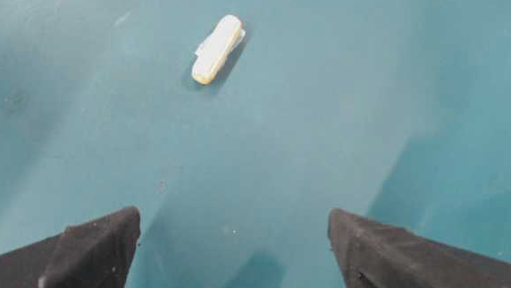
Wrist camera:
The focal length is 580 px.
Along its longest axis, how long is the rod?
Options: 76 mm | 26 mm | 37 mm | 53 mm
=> 26 mm
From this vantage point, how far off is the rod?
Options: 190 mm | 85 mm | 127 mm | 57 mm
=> 190 mm
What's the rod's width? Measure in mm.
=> 10 mm
